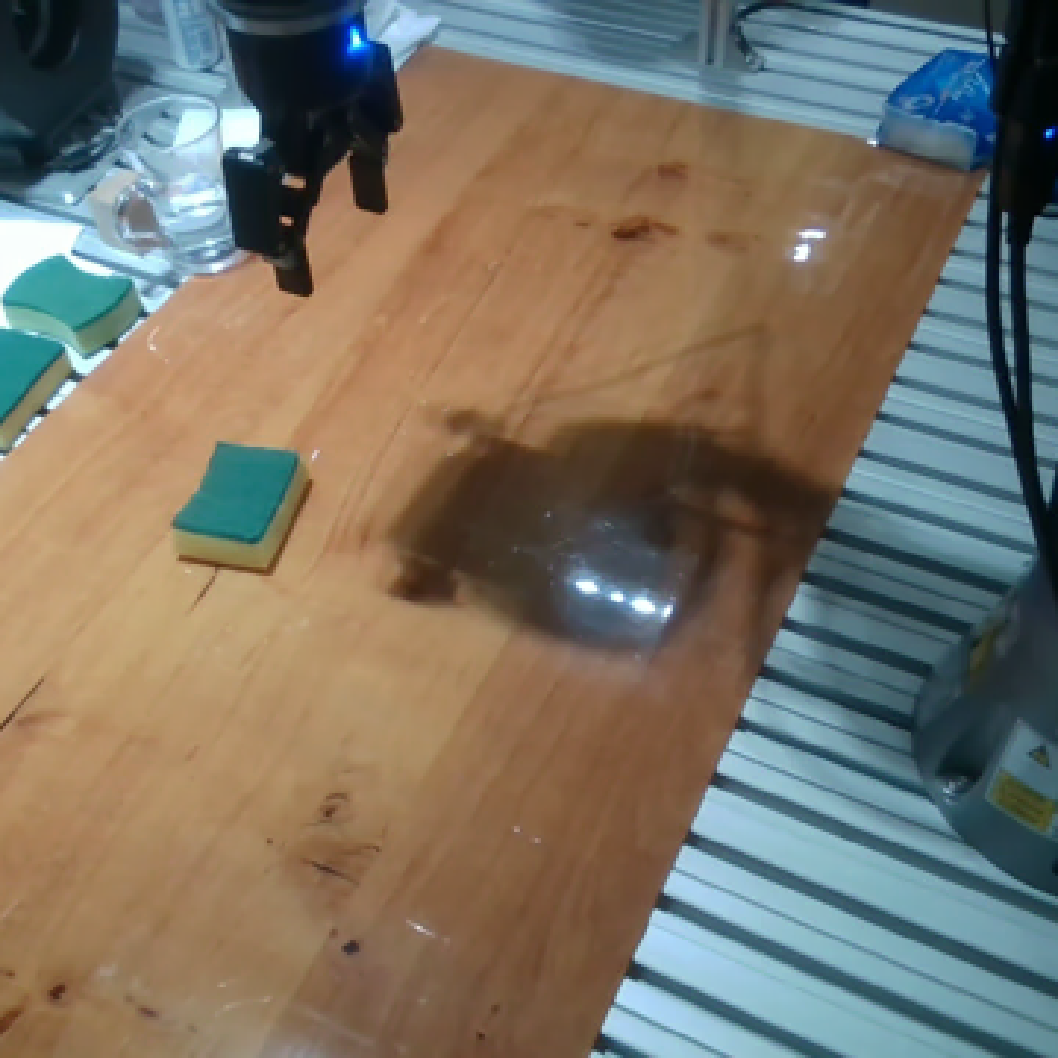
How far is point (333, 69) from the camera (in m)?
0.715
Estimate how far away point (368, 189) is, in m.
0.851
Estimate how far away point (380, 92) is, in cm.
81.3
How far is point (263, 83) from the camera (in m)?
0.719
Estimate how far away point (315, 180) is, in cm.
76.3
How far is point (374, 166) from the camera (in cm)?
83.5
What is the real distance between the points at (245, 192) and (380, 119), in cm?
13.3
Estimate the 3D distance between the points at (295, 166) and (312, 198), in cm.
2.0
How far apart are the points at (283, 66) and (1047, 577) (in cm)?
47.6
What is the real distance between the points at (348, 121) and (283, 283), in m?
0.100
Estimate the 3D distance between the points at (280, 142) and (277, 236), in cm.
5.1
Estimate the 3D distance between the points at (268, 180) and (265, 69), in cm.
5.7
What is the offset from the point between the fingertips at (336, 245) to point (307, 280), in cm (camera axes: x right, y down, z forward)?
-1.2, 2.9, -3.8
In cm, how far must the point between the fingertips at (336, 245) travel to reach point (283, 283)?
5.7
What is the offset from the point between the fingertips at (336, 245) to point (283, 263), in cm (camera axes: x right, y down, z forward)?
-2.4, 2.1, -5.4
